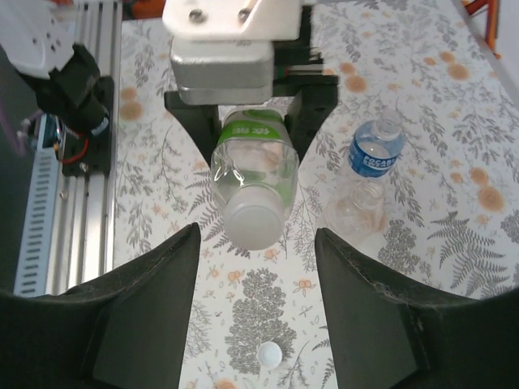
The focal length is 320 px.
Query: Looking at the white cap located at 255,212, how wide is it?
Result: 3.1 cm
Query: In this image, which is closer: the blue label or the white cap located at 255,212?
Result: the white cap
